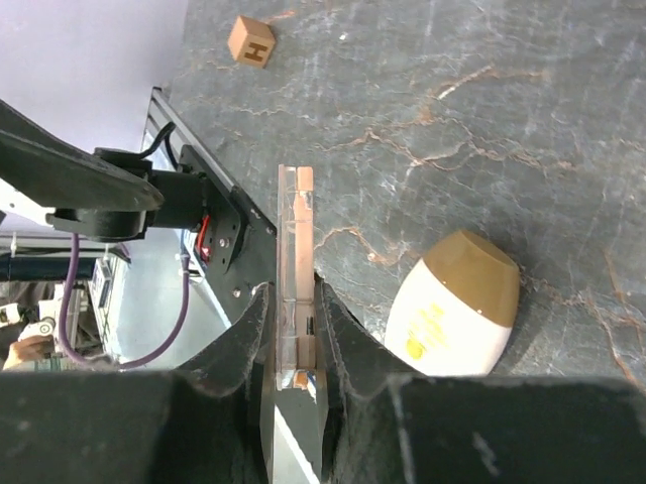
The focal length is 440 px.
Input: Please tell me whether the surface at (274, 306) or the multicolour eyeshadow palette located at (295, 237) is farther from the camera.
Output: multicolour eyeshadow palette located at (295, 237)
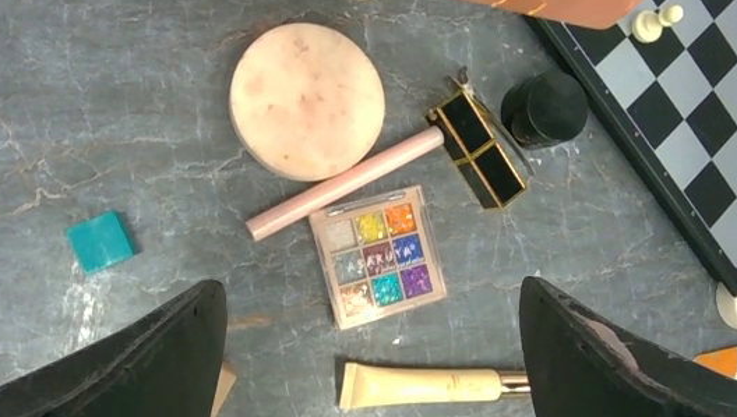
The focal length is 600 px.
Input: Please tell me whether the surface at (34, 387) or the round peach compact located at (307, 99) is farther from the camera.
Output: round peach compact located at (307, 99)
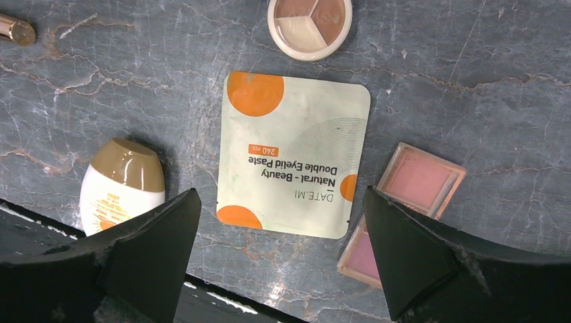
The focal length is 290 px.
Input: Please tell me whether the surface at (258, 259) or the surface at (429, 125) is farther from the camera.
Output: surface at (258, 259)
